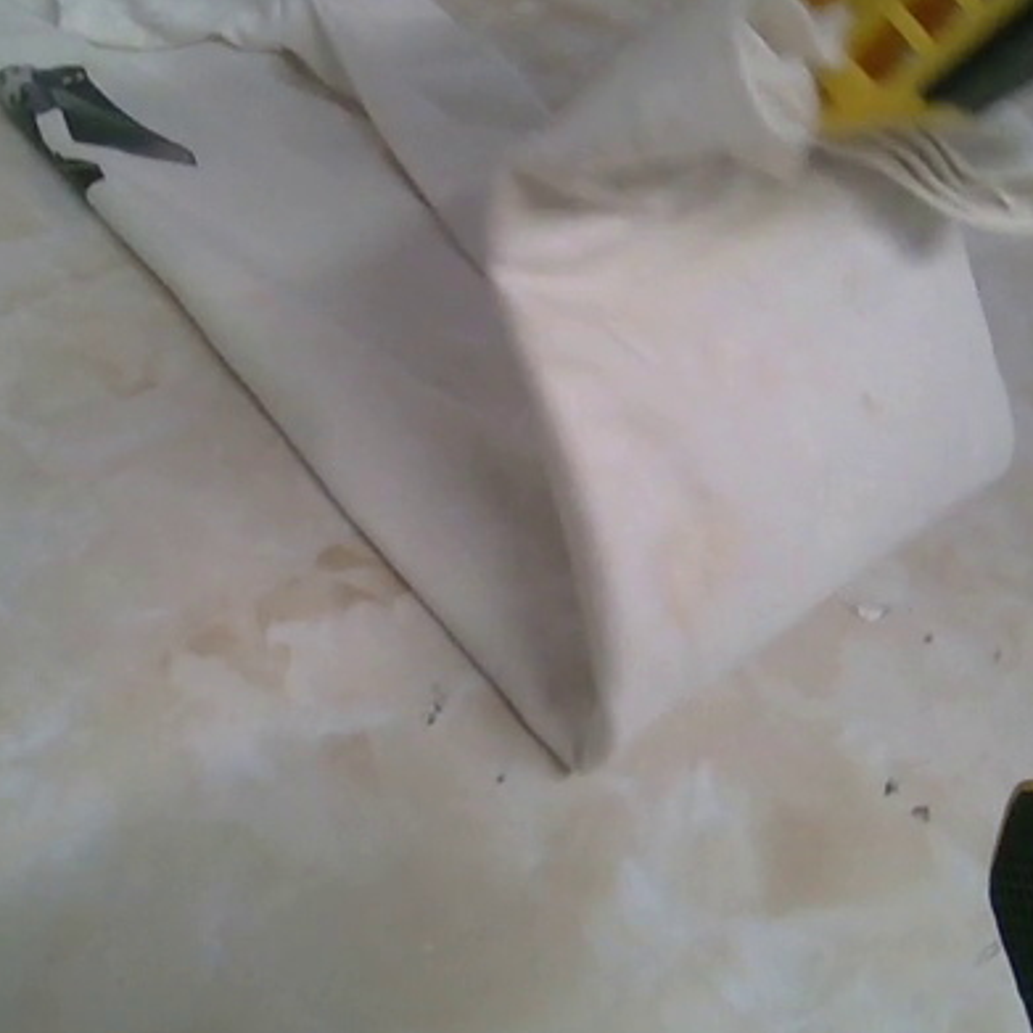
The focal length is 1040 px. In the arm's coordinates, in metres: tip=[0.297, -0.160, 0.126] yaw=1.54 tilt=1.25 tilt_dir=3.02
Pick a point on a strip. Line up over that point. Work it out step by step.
Strip: pixel (751, 413)
Going straight down, the gripper lands: below the picture
Gap right in the picture: about 0.075 m
Gap up in the picture: about 0.125 m
Picture right, in the arm's axes = (cos(yaw), sin(yaw)) = (cos(1.54), sin(1.54)) = (0.031, 1.000)
Picture up, in the arm's axes = (-sin(yaw), cos(yaw)) = (-1.000, 0.031)
Move = gap right * picture right + gap up * picture up = 0.075 * (0.031, 1.000) + 0.125 * (-1.000, 0.031) = (-0.123, 0.079) m
Target = tip + move = (0.297, -0.160) + (-0.123, 0.079) = (0.174, -0.081) m
Distance to move = sqrt((-0.123)^2 + 0.079^2) = 0.146 m
Lined up before the move (within 0.02 m)? 0.146 >= 0.02, so no
